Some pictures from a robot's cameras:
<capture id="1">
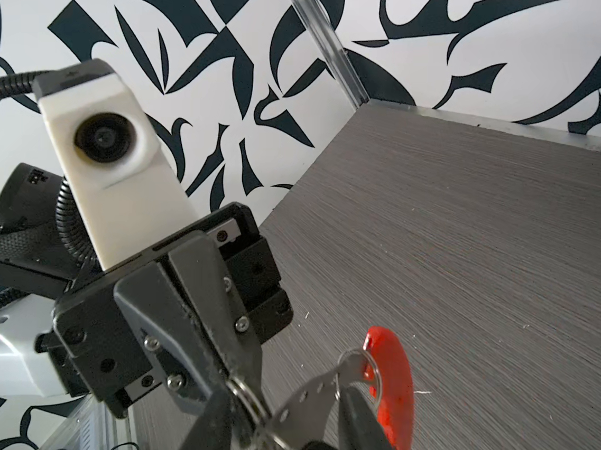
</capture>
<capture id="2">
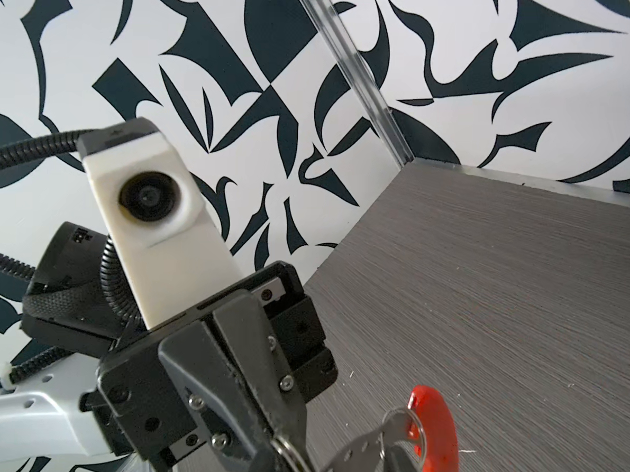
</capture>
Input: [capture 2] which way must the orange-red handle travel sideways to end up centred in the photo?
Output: left
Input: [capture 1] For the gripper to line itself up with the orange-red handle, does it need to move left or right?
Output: right
